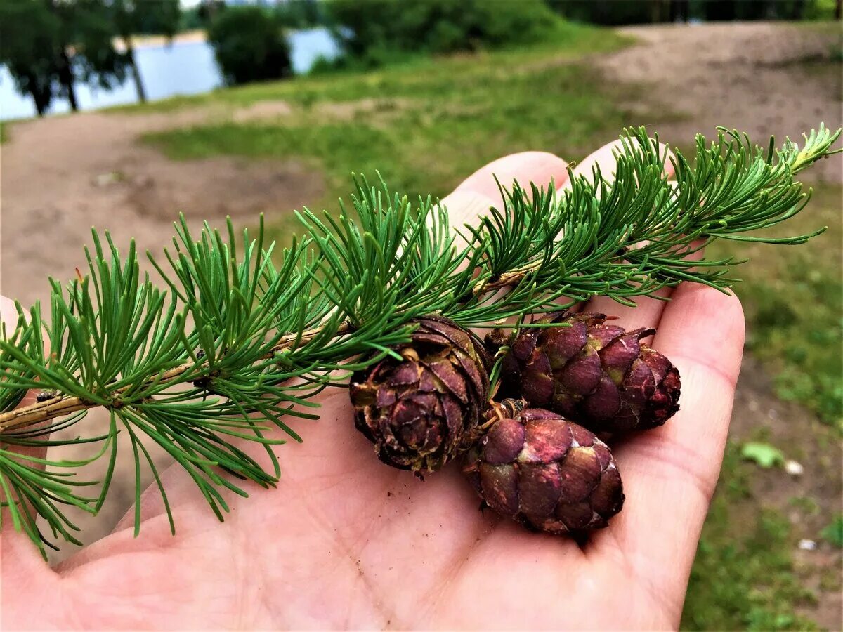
| lens-to-pine cone at (593,374) distance | 15.5 cm |
| depth to the spot at (440,345) | 15.0 cm |
| Euclidean the pine cone at (593,374)–the spot at (369,490) | 4.5 cm |
| depth reading for the spot at (280,506) | 15.7 cm |
| the spot at (369,490) depth value | 15.9 cm |
| the spot at (374,302) range from camera | 15.0 cm |
